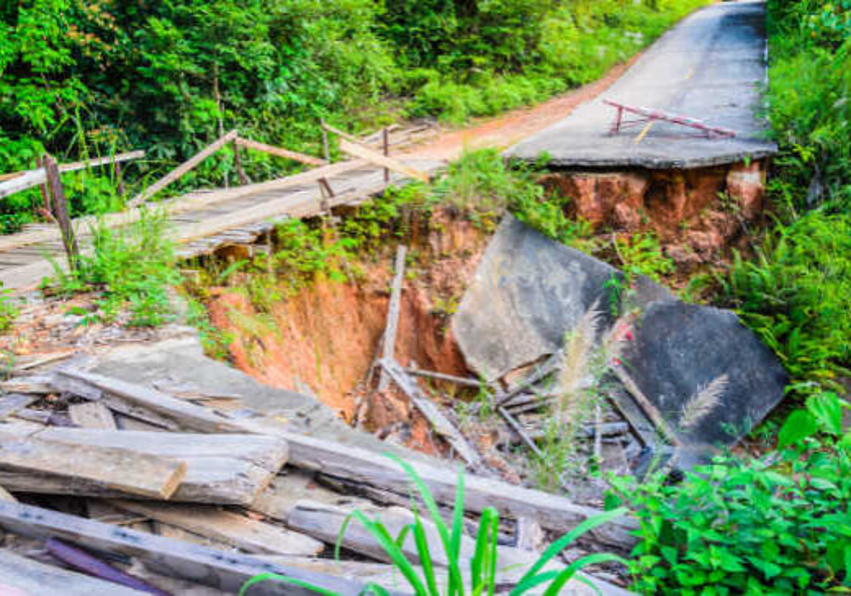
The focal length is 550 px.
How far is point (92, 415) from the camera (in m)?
2.926
